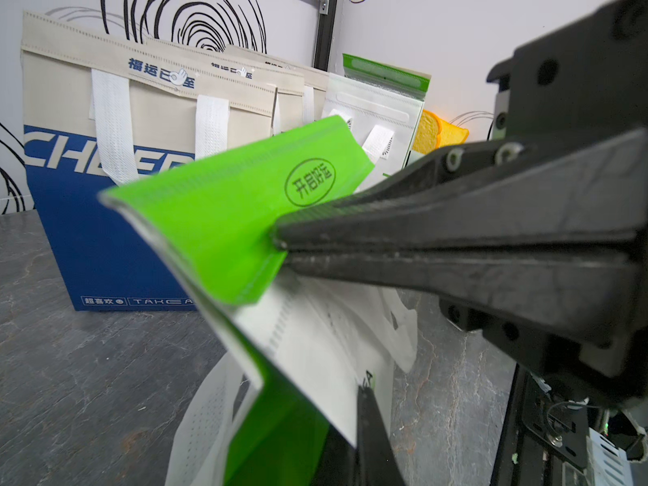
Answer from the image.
whats the distance gripper tips -> the bag seen at 158,118
(Unit: cm) Round it. Spell it out.

Twenty-nine centimetres

